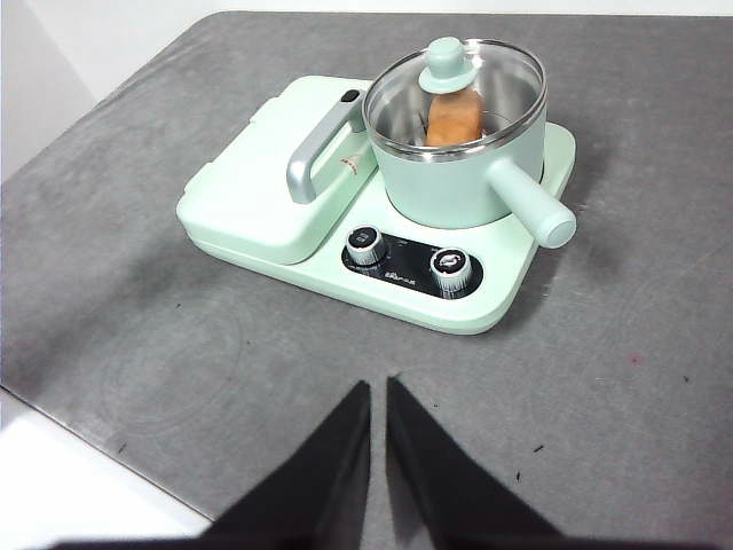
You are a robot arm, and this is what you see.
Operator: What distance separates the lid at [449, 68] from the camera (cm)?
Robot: Roughly 41.8 centimetres.
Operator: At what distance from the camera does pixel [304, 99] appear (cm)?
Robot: I'd say 60.7 centimetres.
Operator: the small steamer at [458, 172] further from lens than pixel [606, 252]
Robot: No.
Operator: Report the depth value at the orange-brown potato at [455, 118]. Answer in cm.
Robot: It's about 43.8 centimetres away.
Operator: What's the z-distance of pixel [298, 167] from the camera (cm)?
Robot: Pixel [298, 167] sits about 47.4 centimetres away.
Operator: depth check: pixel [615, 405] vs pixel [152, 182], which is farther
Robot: Pixel [152, 182], it's more distant.
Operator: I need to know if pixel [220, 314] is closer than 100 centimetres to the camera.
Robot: Yes.
